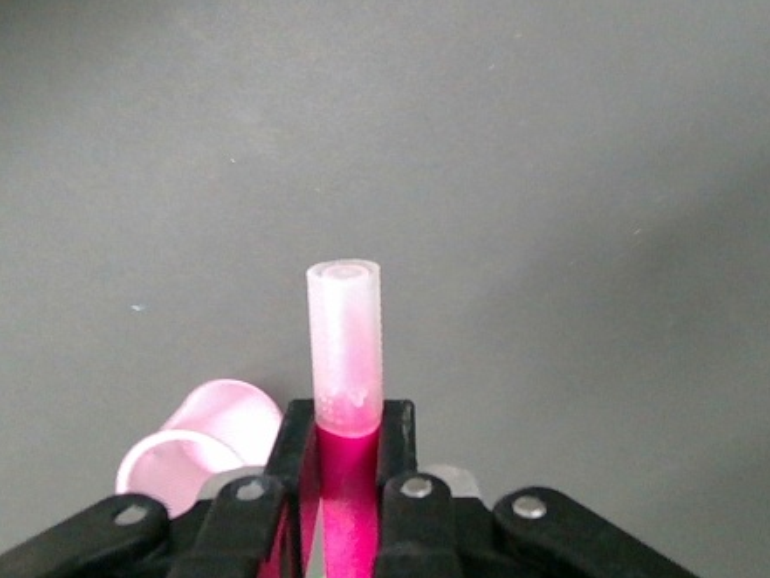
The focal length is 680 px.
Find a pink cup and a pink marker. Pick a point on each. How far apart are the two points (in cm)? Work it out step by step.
Pink cup: at (224, 425), depth ~ 46.2 cm
Pink marker: at (344, 289), depth ~ 13.6 cm
Difference in the image plane ~ 16.8 cm
Depth difference = 46.2 - 13.6 = 32.6 cm
Straight-line distance = sqrt(difference in the image plane**2 + depth difference**2) = sqrt(16.8**2 + 32.6**2) = 36.7 cm
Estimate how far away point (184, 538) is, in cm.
11.1
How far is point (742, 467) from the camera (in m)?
0.50
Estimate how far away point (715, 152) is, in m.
0.47
